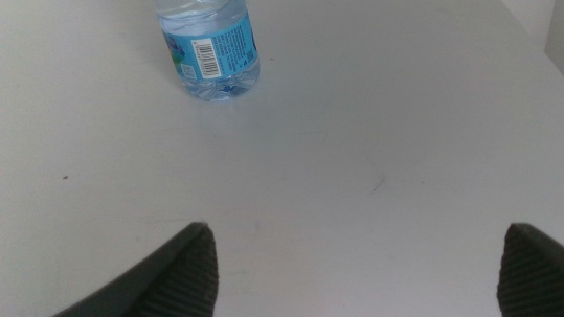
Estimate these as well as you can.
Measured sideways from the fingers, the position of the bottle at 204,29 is 10 cm left.
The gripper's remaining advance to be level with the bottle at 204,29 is 24 cm.
